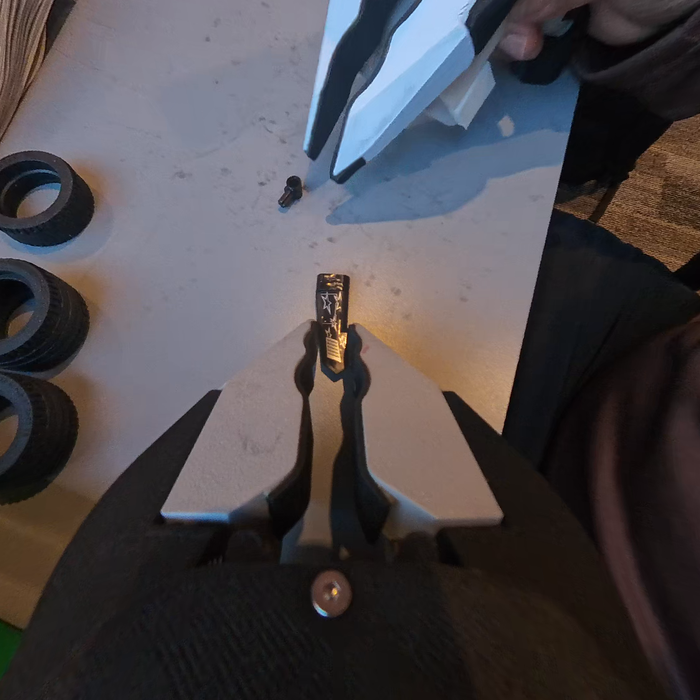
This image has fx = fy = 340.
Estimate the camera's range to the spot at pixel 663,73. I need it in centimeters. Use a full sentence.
The camera sees the spot at pixel 663,73 at a depth of 18.7 cm.
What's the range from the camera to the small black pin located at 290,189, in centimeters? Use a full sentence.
Seen from the camera, the small black pin located at 290,189 lies at a depth of 16.5 cm.
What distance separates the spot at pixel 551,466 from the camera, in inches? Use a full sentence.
The spot at pixel 551,466 is at a depth of 9.1 in.
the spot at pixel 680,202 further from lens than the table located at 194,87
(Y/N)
Y
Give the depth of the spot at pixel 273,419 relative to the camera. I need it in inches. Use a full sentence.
In this image, the depth of the spot at pixel 273,419 is roughly 3.3 in.
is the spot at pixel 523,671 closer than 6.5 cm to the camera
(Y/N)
Y
